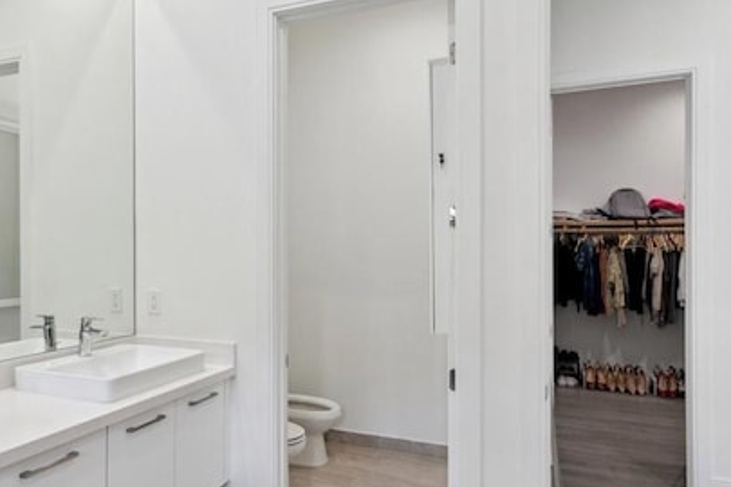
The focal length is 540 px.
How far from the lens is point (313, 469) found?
3.04m

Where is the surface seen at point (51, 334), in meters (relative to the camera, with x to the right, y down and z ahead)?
(-1.24, 0.36, 1.99)

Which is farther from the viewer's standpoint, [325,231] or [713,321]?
[325,231]

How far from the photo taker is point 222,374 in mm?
2014

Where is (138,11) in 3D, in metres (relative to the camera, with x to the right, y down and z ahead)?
(-0.99, -1.01, 2.28)

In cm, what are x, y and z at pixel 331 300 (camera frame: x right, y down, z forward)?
(-24, 38, 354)

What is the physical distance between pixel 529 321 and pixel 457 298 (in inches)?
9.1

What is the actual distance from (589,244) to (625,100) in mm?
1525

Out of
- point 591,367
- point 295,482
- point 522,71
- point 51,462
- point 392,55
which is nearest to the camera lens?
point 51,462

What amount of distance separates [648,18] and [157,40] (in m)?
2.55

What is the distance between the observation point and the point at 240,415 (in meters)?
2.09

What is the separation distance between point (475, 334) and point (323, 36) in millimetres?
2542

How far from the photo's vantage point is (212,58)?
84.3 inches

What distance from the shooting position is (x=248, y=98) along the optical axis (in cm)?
207

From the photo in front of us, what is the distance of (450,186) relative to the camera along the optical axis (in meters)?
1.97

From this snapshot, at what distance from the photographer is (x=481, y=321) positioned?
1.78 meters

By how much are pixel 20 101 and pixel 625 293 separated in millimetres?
4866

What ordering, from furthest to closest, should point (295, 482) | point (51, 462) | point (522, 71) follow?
1. point (295, 482)
2. point (522, 71)
3. point (51, 462)

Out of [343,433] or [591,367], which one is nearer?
[343,433]

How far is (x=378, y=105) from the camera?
11.3 feet

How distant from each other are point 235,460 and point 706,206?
8.51 ft

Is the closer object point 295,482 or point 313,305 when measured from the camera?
point 295,482

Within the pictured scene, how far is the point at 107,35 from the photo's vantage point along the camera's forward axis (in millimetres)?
2222
